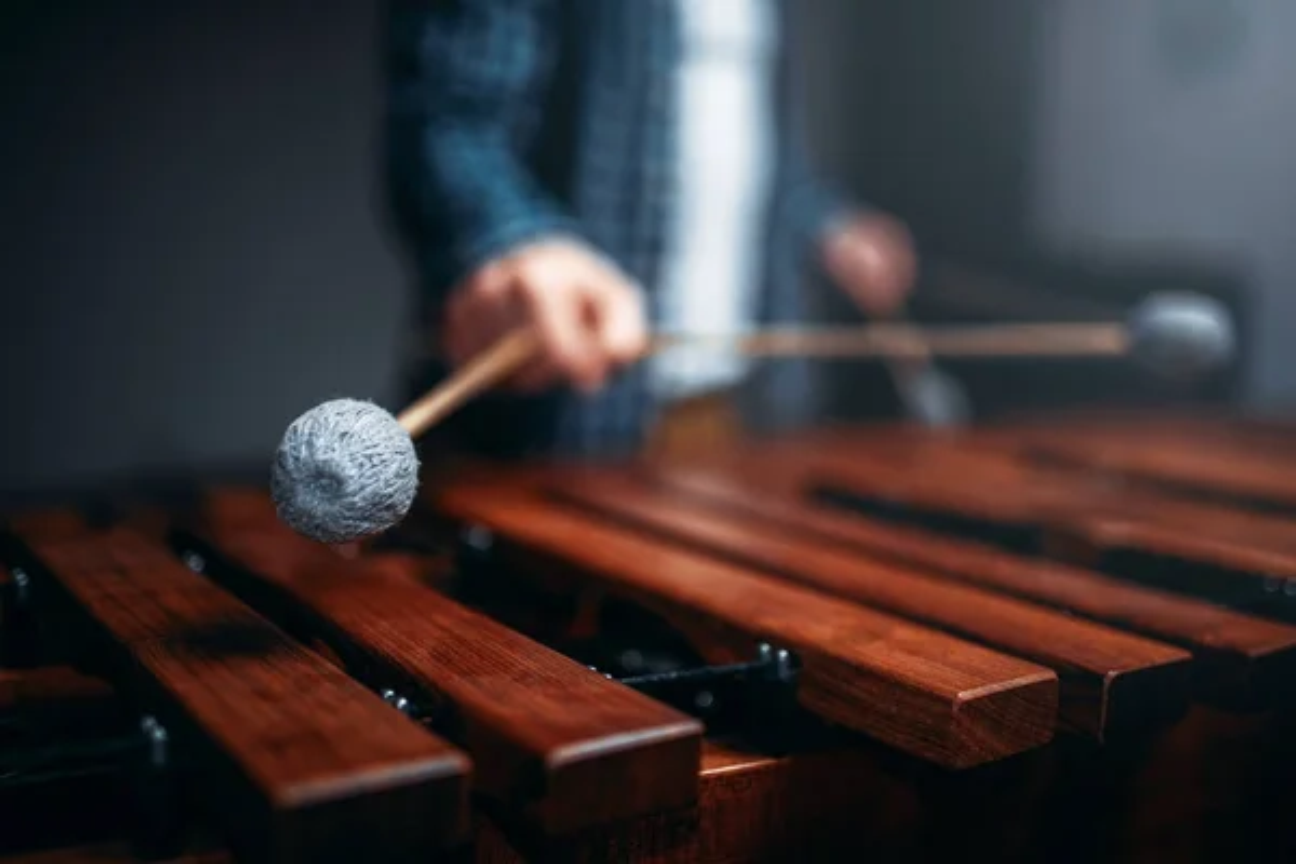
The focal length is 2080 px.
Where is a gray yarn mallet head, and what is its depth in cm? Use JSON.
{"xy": [344, 471], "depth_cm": 58.2}
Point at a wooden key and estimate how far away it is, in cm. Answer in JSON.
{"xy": [977, 614], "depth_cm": 63.6}
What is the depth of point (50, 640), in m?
0.648
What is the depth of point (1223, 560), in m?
0.700
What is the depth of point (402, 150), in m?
0.904
